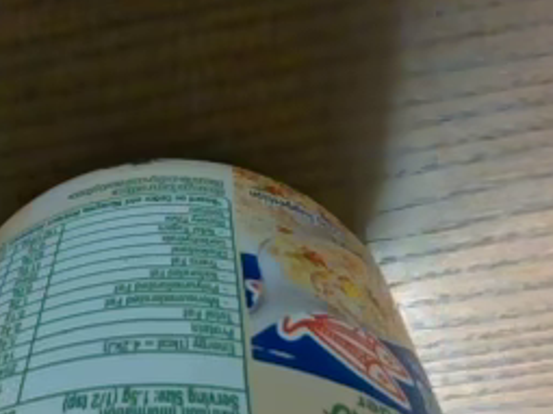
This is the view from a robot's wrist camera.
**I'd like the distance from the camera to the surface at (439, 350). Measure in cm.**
13.0cm

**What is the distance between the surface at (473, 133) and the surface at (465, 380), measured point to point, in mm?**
52mm

